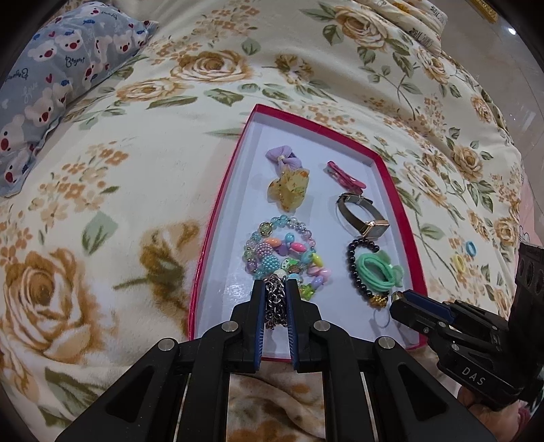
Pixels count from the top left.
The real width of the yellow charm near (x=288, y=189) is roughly 0.029 m.
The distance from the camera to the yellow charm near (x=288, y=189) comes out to 0.187 m.
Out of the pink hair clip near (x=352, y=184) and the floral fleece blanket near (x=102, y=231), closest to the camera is the floral fleece blanket.
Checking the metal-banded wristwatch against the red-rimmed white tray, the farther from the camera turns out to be the metal-banded wristwatch.
